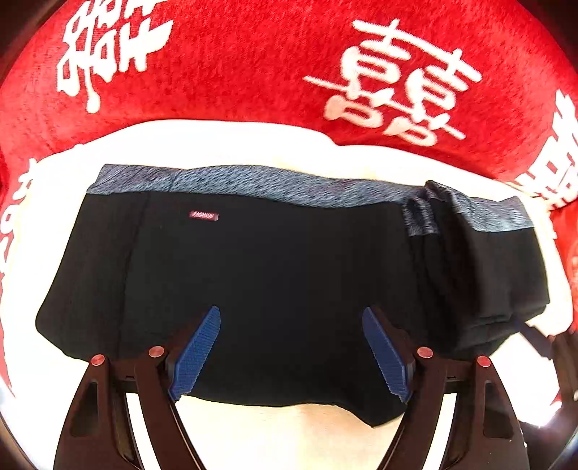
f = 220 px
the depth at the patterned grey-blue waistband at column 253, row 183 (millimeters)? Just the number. 188
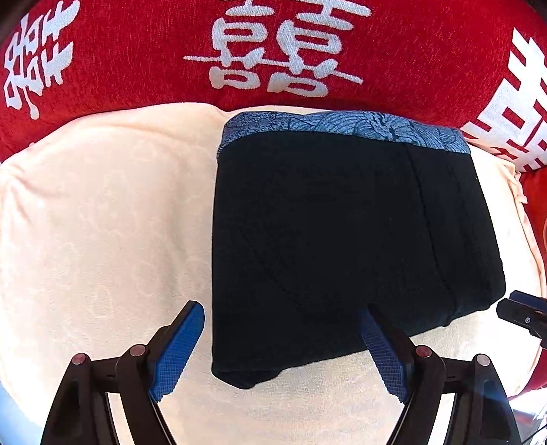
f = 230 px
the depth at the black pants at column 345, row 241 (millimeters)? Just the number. 142
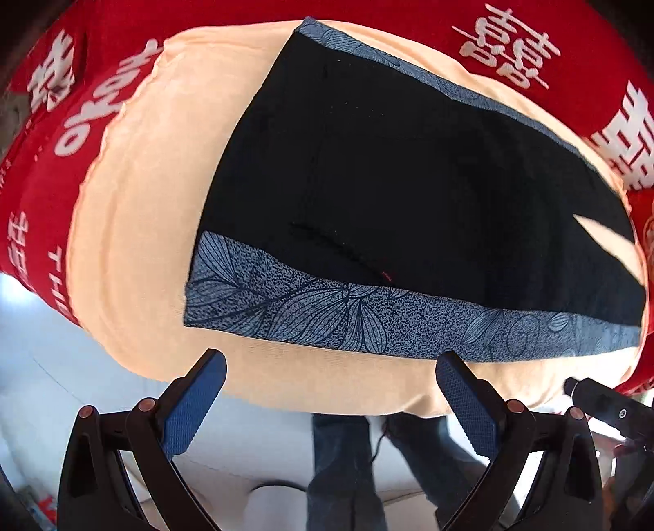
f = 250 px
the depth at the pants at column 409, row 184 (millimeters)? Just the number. 189
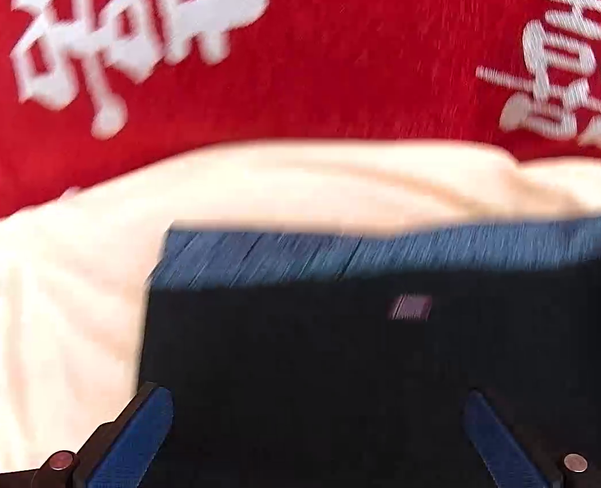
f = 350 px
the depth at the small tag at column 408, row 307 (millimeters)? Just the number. 178
